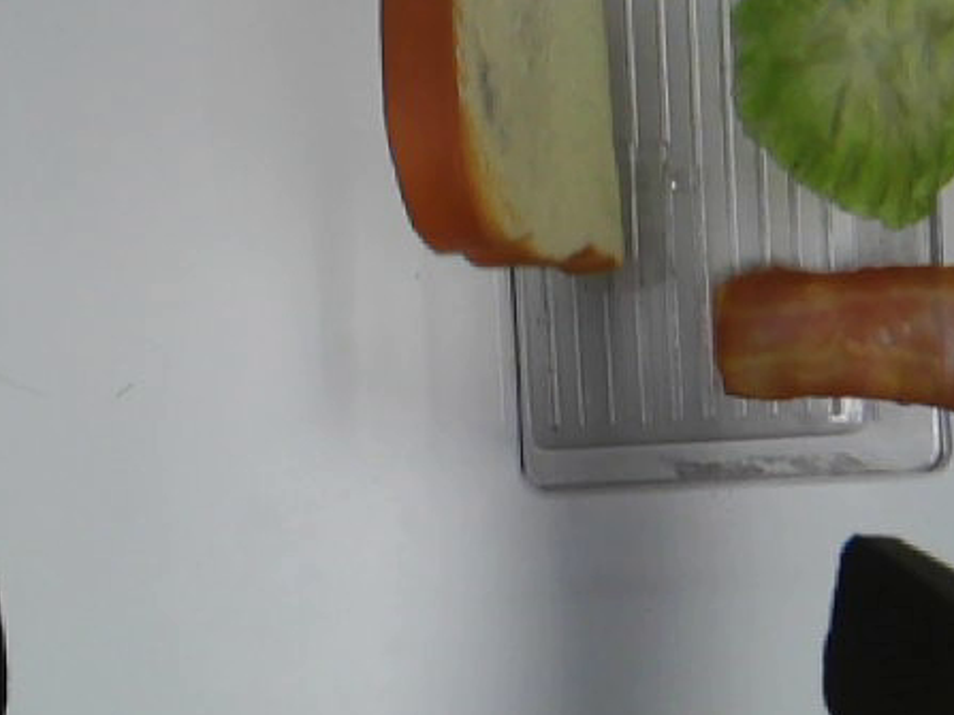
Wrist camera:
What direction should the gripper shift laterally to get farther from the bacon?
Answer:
left
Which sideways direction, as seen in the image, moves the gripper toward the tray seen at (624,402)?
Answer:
right
